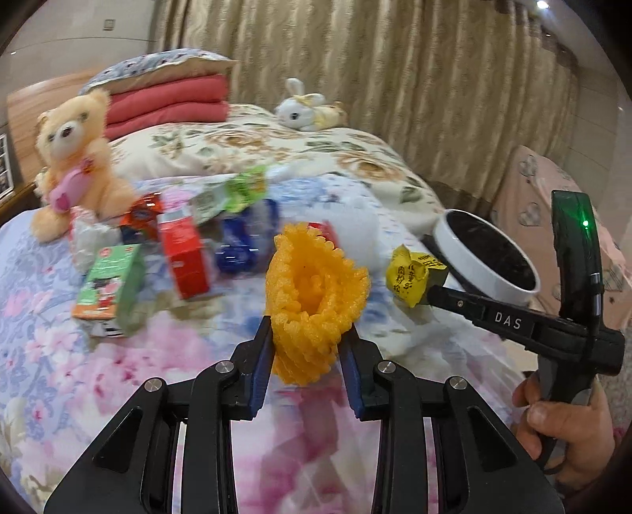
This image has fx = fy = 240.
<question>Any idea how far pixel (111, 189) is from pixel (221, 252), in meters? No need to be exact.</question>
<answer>It comes to 0.23 meters.</answer>
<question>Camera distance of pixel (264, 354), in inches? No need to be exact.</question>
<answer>About 3 inches.</answer>
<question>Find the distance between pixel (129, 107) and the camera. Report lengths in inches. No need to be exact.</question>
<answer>Somewhere near 22 inches.</answer>
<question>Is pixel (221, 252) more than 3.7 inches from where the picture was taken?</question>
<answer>yes</answer>
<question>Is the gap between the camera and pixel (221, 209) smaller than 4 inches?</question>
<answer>no</answer>
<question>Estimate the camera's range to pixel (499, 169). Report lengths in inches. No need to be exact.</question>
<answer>Maybe 52 inches.</answer>
